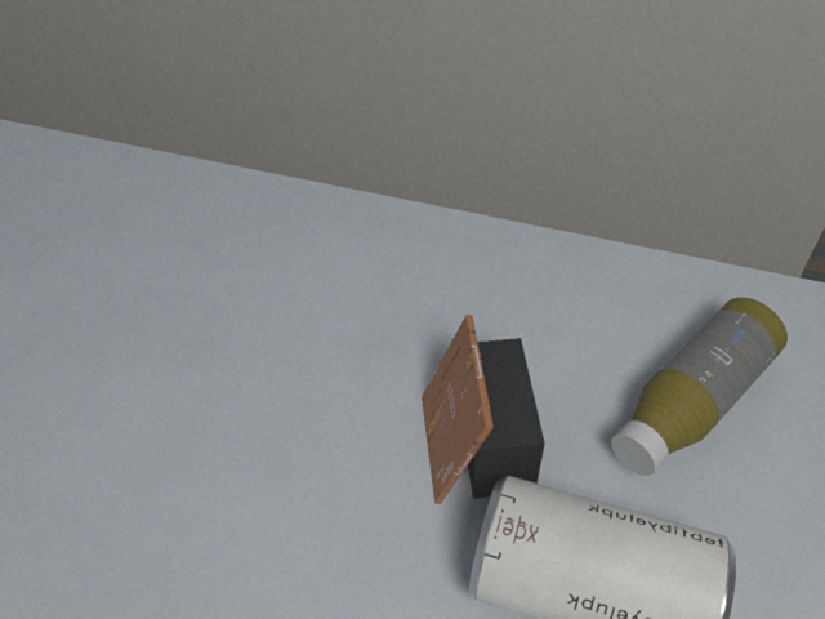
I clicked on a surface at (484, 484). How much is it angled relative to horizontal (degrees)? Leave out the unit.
90
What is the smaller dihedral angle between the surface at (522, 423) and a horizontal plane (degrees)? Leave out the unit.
0
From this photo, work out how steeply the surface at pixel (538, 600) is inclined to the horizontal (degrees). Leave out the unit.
70
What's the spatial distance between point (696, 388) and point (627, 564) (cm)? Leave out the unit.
13.1
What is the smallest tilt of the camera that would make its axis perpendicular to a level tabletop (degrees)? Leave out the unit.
40
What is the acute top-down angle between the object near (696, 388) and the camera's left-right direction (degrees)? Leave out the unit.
45
